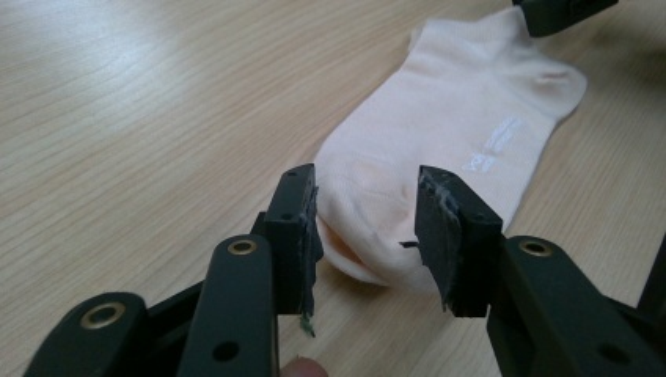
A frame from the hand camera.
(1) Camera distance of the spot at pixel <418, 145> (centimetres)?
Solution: 16cm
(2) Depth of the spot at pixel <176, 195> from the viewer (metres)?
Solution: 0.14m
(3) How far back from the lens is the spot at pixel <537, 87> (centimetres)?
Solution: 19cm
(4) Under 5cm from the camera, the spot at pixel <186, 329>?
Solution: No
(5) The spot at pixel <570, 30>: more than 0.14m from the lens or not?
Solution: Yes
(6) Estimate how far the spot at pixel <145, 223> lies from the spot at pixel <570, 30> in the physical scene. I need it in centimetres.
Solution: 29cm
